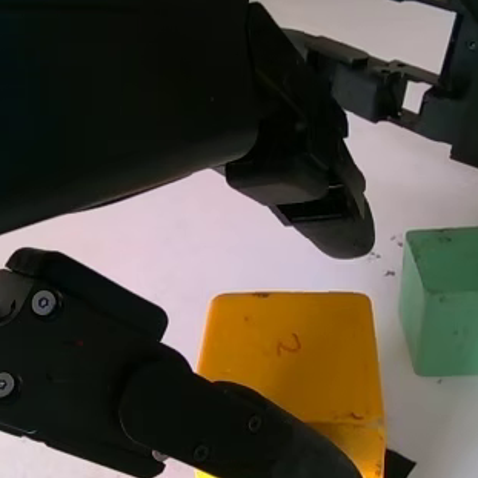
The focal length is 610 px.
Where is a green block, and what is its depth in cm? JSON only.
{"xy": [474, 286], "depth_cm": 24.4}
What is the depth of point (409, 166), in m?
0.420
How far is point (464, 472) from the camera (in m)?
0.232
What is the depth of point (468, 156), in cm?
26.7
